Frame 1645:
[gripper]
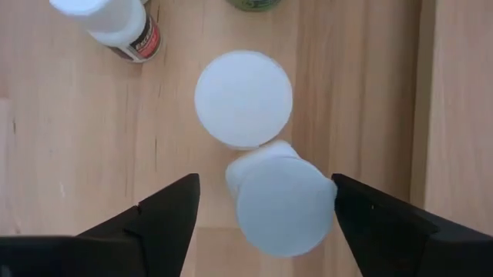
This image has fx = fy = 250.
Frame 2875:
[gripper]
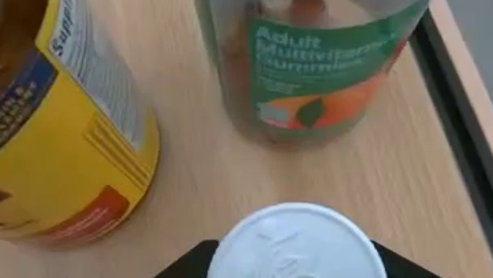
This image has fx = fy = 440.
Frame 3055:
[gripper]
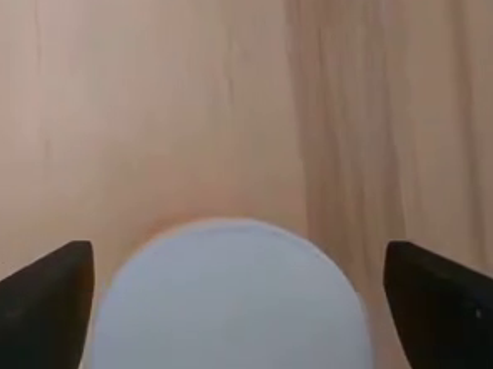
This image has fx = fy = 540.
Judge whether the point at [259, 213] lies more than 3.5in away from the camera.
Yes
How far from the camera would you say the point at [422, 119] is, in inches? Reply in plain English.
The depth at the point at [422, 119] is 6.3in.
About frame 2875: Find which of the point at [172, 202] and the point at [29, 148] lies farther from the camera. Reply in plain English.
Of the point at [172, 202] and the point at [29, 148], the one with the larger depth is the point at [172, 202].
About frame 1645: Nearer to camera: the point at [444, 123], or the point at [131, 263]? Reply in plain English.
Comparing the point at [444, 123] and the point at [131, 263], the smaller distance from the camera belongs to the point at [131, 263].
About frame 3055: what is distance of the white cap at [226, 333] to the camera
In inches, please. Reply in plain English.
Looking through the camera, the white cap at [226, 333] is about 3.2in away.
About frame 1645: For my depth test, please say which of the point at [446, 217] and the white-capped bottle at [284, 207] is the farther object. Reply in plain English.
Between the point at [446, 217] and the white-capped bottle at [284, 207], the object deeper in the scene is the point at [446, 217].
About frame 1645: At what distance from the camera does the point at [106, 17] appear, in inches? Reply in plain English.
The point at [106, 17] lies at roughly 4.7in from the camera.
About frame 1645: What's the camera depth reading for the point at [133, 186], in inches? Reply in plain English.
Looking through the camera, the point at [133, 186] is about 6.9in away.
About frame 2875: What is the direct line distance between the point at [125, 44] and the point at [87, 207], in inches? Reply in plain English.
The point at [125, 44] and the point at [87, 207] sit about 3.4in from each other.
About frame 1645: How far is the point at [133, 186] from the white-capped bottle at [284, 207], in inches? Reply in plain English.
The Euclidean distance from the point at [133, 186] to the white-capped bottle at [284, 207] measures 4.9in.
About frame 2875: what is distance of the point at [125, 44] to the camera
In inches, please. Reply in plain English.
The distance from the camera to the point at [125, 44] is 7.5in.
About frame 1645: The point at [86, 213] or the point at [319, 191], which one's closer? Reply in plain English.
Of the point at [319, 191] and the point at [86, 213], the camera is closer to the point at [319, 191].
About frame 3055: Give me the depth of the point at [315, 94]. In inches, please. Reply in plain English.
From where the picture was taken, the point at [315, 94] is about 6.1in away.
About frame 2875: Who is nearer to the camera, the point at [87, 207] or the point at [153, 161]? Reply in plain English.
In the depth comparison of the point at [87, 207] and the point at [153, 161], the closer one is the point at [87, 207].
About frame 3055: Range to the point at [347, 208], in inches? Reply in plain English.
The point at [347, 208] has a depth from the camera of 6.2in.
